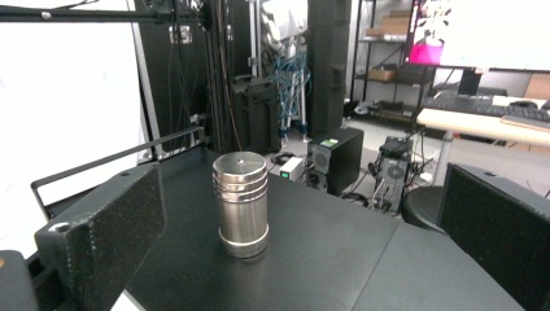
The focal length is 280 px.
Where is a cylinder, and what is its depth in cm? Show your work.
Location: (243, 202)
Edges: (239, 152), (242, 258)
Size in pixels = √((242 − 239)² + (258 − 152)²) = 106 px
Real size ≈ 8.6 cm
Distance from the camera = focal length × real size / size in pixels = 280 × 8.6 / 106 = 22.7 cm
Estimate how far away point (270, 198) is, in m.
0.31
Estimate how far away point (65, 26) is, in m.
1.37
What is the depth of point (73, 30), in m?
1.39
